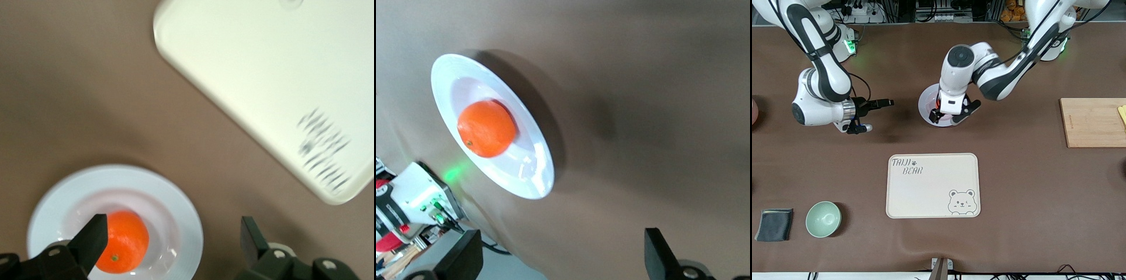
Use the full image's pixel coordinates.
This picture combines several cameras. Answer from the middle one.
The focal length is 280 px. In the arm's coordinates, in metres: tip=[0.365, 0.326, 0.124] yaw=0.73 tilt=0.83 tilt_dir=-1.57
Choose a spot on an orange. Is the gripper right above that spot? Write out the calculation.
Orange: at (486, 127)
Spot straight below the gripper: (653, 124)
Gap right in the picture ≈ -0.184 m
Gap up in the picture ≈ -0.058 m
Picture right, in the arm's axes = (cos(yaw), sin(yaw)) = (cos(0.73), sin(0.73)) = (0.745, 0.667)
Picture up, in the arm's axes = (-sin(yaw), cos(yaw)) = (-0.667, 0.745)
Move = gap right × picture right + gap up × picture up = -0.184 × (0.745, 0.667) + (-0.058) × (-0.667, 0.745) = (-0.098, -0.166) m
Goal = tip + move = (0.365, 0.326) + (-0.098, -0.166) = (0.267, 0.160) m
Length of the move = √((-0.098)² + (-0.166)²) = 0.193 m
Lined up (within 0.02 m)? 0.193 ≥ 0.02, so no
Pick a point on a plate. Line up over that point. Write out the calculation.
Plate: at (534, 174)
Spot straight below the gripper: (653, 124)
Gap right in the picture ≈ -0.138 m
Gap up in the picture ≈ -0.134 m
Picture right, in the arm's axes = (cos(yaw), sin(yaw)) = (cos(0.73), sin(0.73)) = (0.745, 0.667)
Picture up, in the arm's axes = (-sin(yaw), cos(yaw)) = (-0.667, 0.745)
Move = gap right × picture right + gap up × picture up = -0.138 × (0.745, 0.667) + (-0.134) × (-0.667, 0.745) = (-0.013, -0.192) m
Goal = tip + move = (0.365, 0.326) + (-0.013, -0.192) = (0.352, 0.134) m
Length of the move = √((-0.013)² + (-0.192)²) = 0.192 m
Lined up before moving (within 0.02 m)? 0.192 ≥ 0.02, so no
